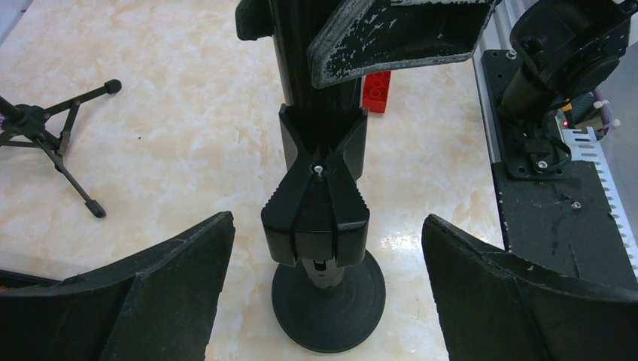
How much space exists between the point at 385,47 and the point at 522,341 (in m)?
0.101

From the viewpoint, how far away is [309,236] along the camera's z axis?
0.358ft

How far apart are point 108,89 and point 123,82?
29mm

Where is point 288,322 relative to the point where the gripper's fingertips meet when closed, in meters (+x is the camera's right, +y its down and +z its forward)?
(-0.033, 0.112, 0.151)

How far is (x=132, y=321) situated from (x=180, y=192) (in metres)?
0.324

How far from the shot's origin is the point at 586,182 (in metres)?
0.359

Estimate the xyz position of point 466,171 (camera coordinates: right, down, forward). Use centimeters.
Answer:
(16.5, -1.0, 37.7)

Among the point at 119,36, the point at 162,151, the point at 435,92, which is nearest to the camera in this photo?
the point at 162,151

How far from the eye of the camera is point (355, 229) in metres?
0.105

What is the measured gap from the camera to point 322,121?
0.136m

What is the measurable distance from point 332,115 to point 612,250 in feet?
1.177

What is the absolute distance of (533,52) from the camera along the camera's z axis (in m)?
0.306

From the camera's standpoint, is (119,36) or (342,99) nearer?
(342,99)

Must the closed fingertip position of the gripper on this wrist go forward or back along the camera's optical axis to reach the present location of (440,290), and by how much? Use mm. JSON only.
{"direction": "back", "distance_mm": 26}

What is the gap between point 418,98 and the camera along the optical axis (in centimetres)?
42.6

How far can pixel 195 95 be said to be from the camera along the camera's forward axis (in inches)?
17.25

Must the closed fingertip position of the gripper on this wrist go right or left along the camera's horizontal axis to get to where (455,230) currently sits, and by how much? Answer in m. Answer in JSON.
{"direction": "right", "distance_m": 0.048}

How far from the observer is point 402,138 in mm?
399

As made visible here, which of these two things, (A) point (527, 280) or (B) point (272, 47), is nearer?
(A) point (527, 280)

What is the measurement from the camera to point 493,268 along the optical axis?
8.5 centimetres

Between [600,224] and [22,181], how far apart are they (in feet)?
2.152

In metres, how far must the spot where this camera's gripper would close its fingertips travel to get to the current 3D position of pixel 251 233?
0.219

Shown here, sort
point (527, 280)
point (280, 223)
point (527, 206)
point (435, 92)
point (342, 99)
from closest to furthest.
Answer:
point (527, 280) < point (280, 223) < point (342, 99) < point (527, 206) < point (435, 92)

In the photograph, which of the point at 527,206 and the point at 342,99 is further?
the point at 527,206

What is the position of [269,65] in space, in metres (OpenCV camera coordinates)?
(-0.077, -0.163, 0.459)

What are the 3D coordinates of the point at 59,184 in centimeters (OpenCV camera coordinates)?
(-31.5, 0.5, 38.2)

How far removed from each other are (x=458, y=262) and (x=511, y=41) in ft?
1.035
